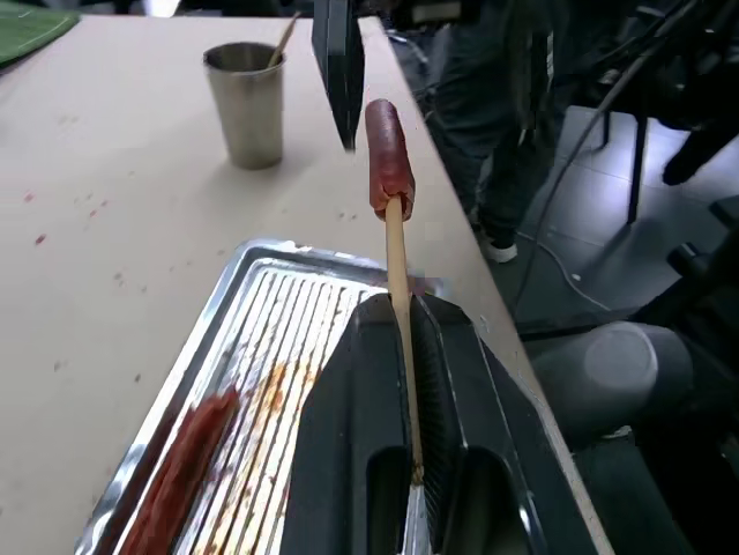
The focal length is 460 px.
(1) How wide should I open the fingers to get around the grey metal cup? Answer in cm. Digits only.
Solution: 5.0
(2) How long is the grey metal cup from one end to the other? Answer in cm. Digits only.
Solution: 9.9
(3) The grey metal cup and the wooden skewer: which one is nearer to the camera?
Solution: wooden skewer
(4) how far away is the wooden skewer from the glossy red-brown sausage
Answer in cm. Digits only.
Solution: 4.4
